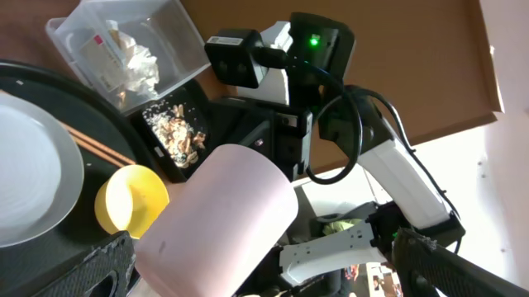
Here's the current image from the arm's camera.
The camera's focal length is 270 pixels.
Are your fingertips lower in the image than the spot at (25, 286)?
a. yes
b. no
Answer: b
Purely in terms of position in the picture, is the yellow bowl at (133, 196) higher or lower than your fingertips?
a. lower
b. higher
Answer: b
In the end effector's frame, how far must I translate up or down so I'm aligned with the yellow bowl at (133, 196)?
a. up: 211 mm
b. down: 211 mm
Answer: b
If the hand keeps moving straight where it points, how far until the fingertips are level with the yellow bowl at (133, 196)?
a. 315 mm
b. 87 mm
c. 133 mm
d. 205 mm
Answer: a
